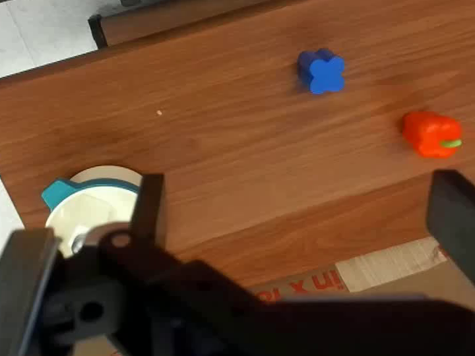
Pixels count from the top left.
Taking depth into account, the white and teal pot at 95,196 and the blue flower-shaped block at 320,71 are 264 mm apart.
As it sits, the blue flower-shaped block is 48 mm tall.
